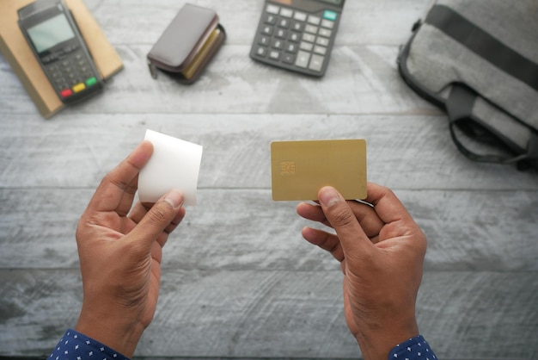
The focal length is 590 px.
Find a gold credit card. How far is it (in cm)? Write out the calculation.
Pixel: (318, 169)
Edge pixels: (271, 170), (365, 166)
Apparent span = sqrt((365 - 271)^2 + (170 - 166)^2) = 94 px
Physical span ≈ 8.6 cm
Depth = focal length * physical span / apparent span = 590 * 8.6 / 94 = 54.0 cm
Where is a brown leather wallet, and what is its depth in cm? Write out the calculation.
Pixel: (187, 44)
Edge pixels: (155, 77), (215, 12)
Apparent span = sqrt((215 - 155)^2 + (77 - 12)^2) = 88 px
Physical span ≈ 9.8 cm
Depth = focal length * physical span / apparent span = 590 * 9.8 / 88 = 65.7 cm
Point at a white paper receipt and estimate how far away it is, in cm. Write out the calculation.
Pixel: (170, 168)
Edge pixels: (154, 201), (181, 140)
Apparent span = sqrt((181 - 154)^2 + (201 - 140)^2) = 67 px
Physical span ≈ 6.1 cm
Depth = focal length * physical span / apparent span = 590 * 6.1 / 67 = 53.7 cm
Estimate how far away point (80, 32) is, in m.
0.69
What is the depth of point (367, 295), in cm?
50.5
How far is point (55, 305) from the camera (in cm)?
65.0
